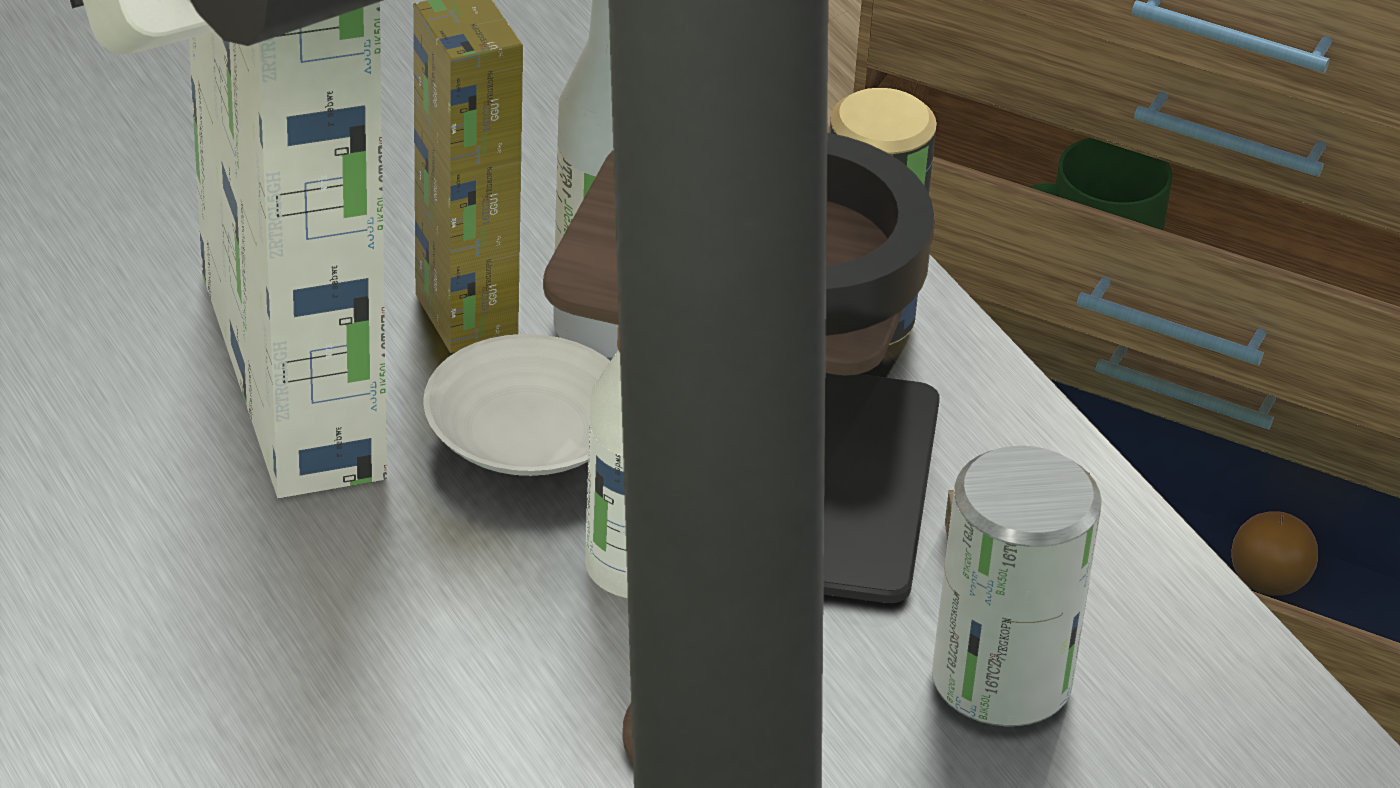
1. The bowl located at 516,403 or the surface at 664,77, farther from camera? Answer in a sentence.
The bowl located at 516,403 is more distant.
2. The surface at 935,280 or the surface at 662,786, farther from camera? Answer in a sentence.
The surface at 935,280 is more distant.
3. If I'm looking through this camera, how far away is the can located at 1015,585? Answer in a sentence.
I'd say 1.60 meters.
4. What's the distance to the box located at 467,169 from the camera position? Tell me briefly.
About 1.78 meters.
5. What is the distance between the camera and the surface at 492,502? Tell me briefly.
About 1.77 meters.
